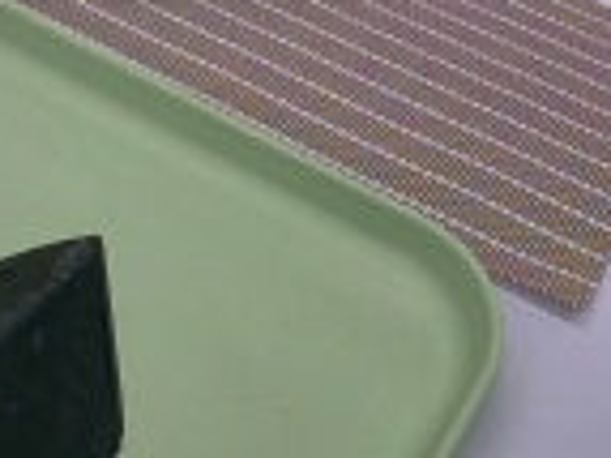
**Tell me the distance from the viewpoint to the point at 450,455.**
It's 19.4 cm away.

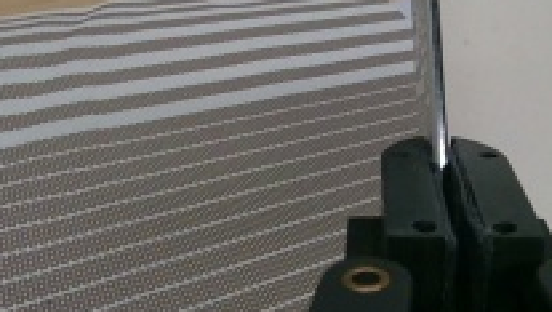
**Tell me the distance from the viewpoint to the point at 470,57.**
It's 15.7 cm away.

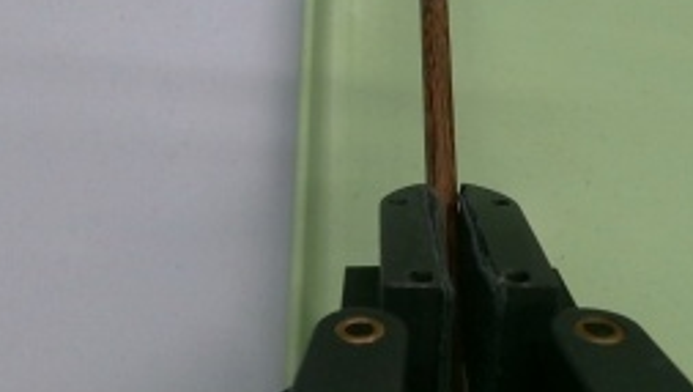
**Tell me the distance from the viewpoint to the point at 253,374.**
It's 12.6 cm away.

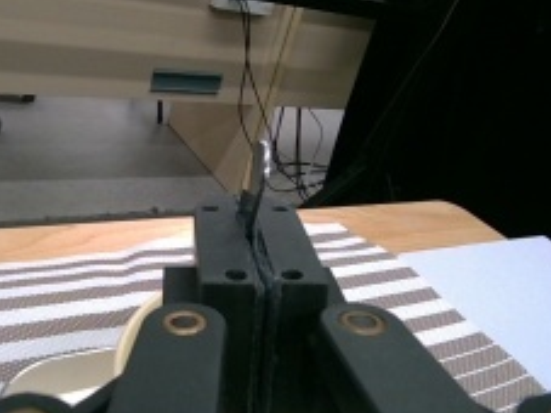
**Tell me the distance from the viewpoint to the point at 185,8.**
It's 127.6 cm away.

